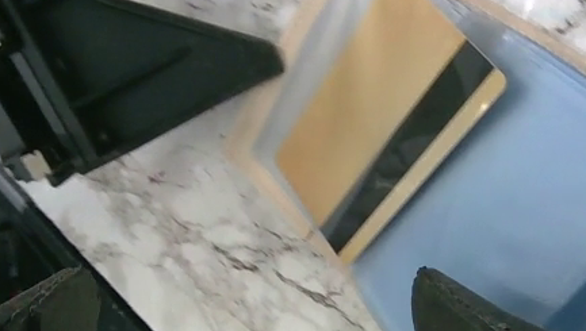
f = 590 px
- What distance separates the gold card @ [371, 103] from the camera? Round it.
- It's about 19 cm away.
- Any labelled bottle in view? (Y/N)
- N
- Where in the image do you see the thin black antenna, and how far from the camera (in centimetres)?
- The camera can't see the thin black antenna from here.
